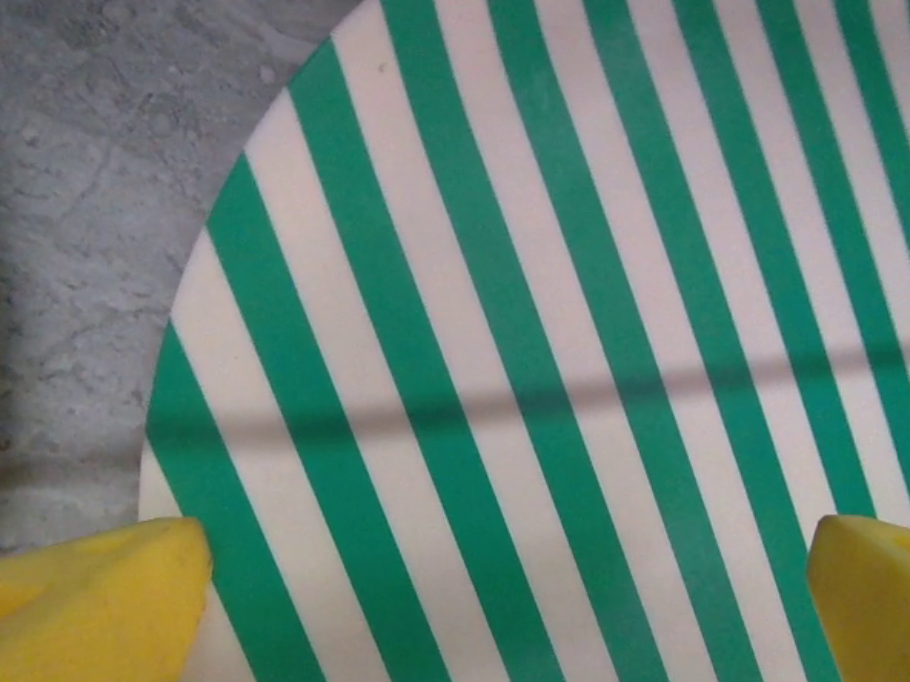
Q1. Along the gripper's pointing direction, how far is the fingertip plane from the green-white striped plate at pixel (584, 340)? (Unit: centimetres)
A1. 3.8 centimetres

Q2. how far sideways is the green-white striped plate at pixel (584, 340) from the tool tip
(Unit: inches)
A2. right 0.6 inches

